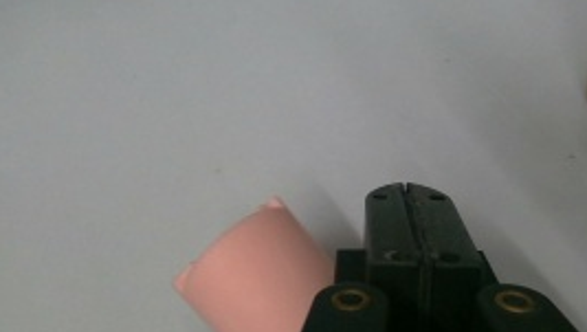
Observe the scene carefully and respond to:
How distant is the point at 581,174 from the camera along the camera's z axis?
0.406ft

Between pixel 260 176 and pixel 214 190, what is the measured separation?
14 mm

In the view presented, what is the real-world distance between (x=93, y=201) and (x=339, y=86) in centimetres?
8.4

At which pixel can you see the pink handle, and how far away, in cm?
(251,286), 9.8 cm

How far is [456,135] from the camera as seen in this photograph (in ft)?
0.450

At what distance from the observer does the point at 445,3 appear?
6.21 inches

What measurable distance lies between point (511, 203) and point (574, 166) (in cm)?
2.2

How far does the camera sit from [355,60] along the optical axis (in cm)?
15.6

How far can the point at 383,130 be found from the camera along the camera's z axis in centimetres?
14.3

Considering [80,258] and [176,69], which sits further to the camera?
[176,69]

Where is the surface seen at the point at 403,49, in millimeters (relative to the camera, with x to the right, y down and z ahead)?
(36, -38, 154)

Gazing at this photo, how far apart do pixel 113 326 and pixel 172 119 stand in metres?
0.065

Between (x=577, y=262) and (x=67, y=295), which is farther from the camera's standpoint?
(x=67, y=295)

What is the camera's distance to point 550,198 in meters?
0.123

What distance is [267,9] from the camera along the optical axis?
0.568 ft

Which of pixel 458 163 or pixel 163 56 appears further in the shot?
pixel 163 56

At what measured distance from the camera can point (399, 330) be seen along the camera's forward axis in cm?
6.8

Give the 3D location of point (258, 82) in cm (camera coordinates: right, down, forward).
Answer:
(-1.1, -2.7, 16.1)
